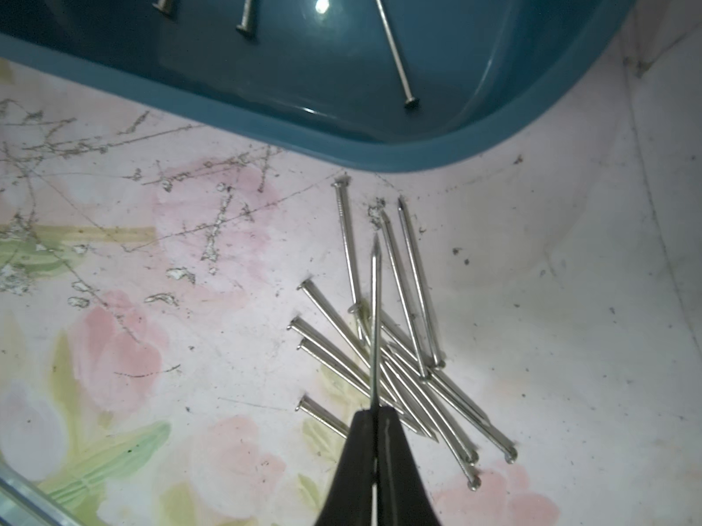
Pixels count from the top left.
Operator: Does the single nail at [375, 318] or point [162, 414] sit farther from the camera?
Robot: It's point [162, 414].
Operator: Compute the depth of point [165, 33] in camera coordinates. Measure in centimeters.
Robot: It's roughly 14 cm from the lens.
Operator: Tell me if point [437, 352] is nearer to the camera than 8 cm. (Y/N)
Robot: N
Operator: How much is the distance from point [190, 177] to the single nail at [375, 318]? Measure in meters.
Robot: roughly 0.11 m
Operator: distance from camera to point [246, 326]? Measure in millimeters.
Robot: Looks like 161 mm.
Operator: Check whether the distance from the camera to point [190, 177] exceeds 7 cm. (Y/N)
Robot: Y
